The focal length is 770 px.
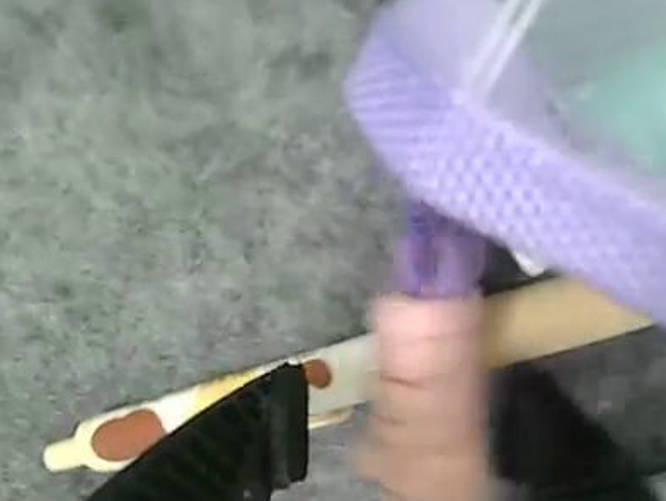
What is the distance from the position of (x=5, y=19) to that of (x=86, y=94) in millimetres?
14

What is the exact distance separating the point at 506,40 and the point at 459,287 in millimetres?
36

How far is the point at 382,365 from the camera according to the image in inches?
4.70

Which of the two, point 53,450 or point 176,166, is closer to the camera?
point 176,166

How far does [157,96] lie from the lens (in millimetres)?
115

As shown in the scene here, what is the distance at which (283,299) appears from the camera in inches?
5.07

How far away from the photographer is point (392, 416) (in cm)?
11.9

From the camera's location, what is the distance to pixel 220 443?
0.362 ft

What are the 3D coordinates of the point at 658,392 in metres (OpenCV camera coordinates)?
(0.055, 0.024, 0.127)

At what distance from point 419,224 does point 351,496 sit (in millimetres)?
62

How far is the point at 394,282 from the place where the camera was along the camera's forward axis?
123mm

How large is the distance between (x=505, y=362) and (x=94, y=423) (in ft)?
0.252

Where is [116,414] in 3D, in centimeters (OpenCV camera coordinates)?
(-4.0, 3.0, 14.3)

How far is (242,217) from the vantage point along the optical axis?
123 millimetres

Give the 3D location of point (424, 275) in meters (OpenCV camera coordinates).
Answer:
(0.014, 0.004, 0.115)

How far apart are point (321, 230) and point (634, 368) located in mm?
57

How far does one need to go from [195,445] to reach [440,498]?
39mm

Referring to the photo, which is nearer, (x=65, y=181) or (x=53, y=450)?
(x=65, y=181)

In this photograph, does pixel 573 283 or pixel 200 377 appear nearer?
pixel 573 283

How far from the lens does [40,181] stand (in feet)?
0.408

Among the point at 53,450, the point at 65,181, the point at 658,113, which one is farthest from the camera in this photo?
the point at 53,450

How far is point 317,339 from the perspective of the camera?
132mm

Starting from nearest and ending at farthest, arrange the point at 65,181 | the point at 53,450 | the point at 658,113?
the point at 658,113 < the point at 65,181 < the point at 53,450
